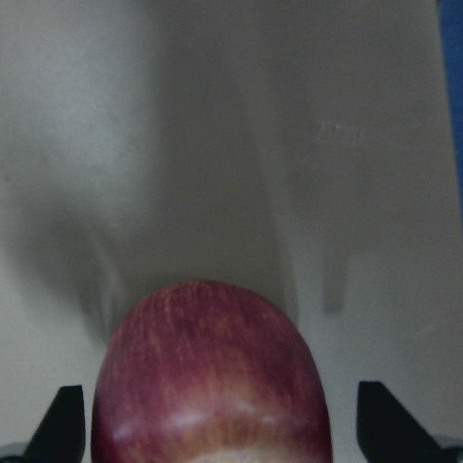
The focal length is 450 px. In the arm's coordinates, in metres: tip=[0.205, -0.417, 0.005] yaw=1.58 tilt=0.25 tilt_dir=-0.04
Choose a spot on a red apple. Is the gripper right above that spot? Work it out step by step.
Red apple: pixel (209, 380)
Where the gripper would land: (215, 366)
Offset right in the image ≈ -0.004 m
Offset up in the image ≈ 0.033 m, after correcting for the viewing angle (in raw pixels, the point is below the landing spot)
Image right, in the arm's axes = (cos(yaw), sin(yaw)) = (cos(1.58), sin(1.58)) = (-0.009, 1.000)
Image up, in the arm's axes = (-sin(yaw), cos(yaw)) = (-1.000, -0.009)
Move = offset right × image right + offset up × image up = -0.004 × (-0.009, 1.000) + 0.033 × (-1.000, -0.009) = (-0.033, -0.004) m
New position = tip + move = (0.205, -0.417) + (-0.033, -0.004) = (0.172, -0.421) m
Distance to move = √((-0.033)² + (-0.004)²) = 0.033 m
Lined up (within 0.02 m)? 0.033 ≥ 0.02, so no
